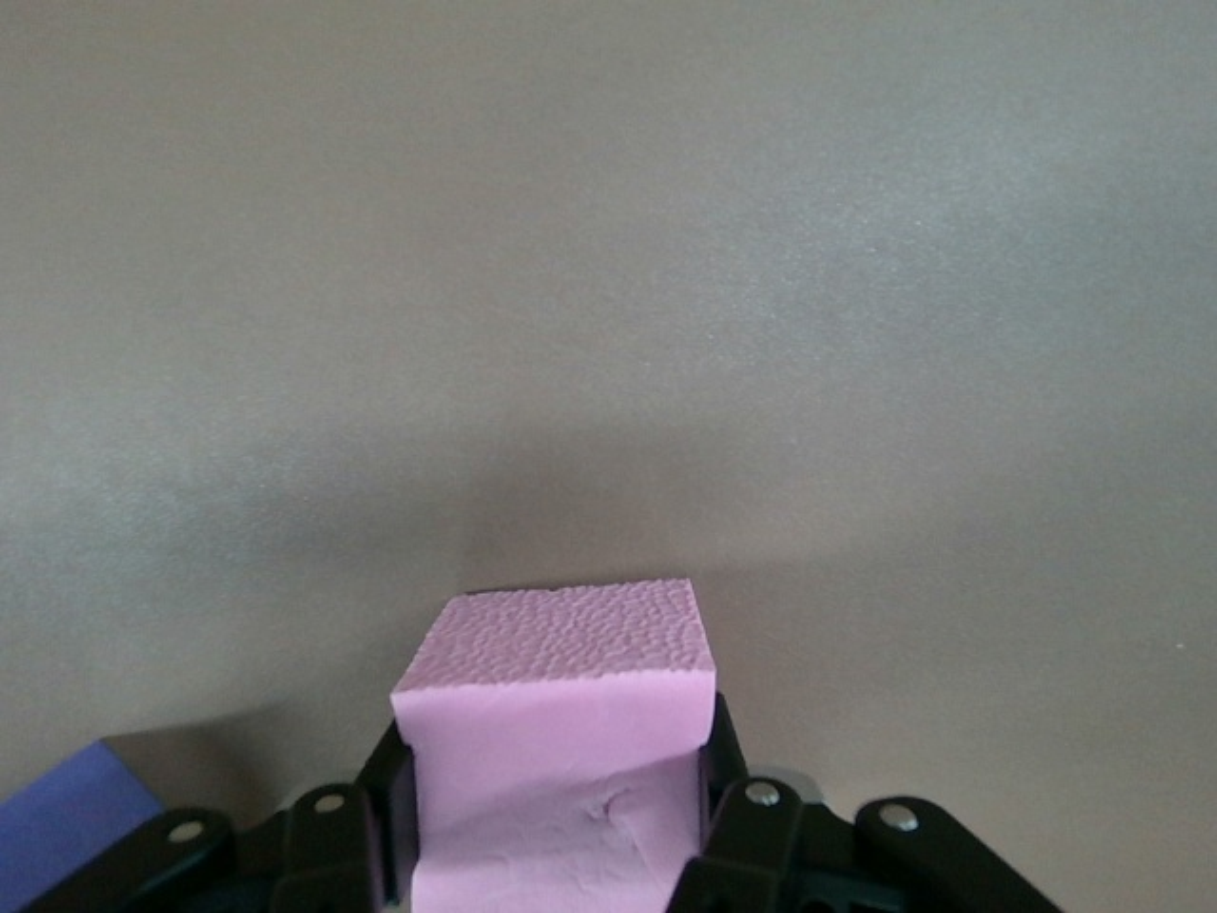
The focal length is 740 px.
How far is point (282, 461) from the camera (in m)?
0.19
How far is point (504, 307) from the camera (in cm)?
18.2
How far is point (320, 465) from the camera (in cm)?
18.6
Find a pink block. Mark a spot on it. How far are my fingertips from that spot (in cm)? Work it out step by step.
Where the fingertips would meet: pixel (564, 727), depth: about 16.4 cm
Pink block: pixel (556, 708), depth: about 13.2 cm
Forward = object depth - fingertip depth = 13.2 - 16.4 = -3.2 cm
Right of the fingertips: about 0.1 cm
Down from the fingertips: about -1.5 cm
Total distance = sqrt(forward^2 + right^2 + down^2) = sqrt((-3.2)^2 + 0.1^2 + (-1.5)^2) = 3.5 cm
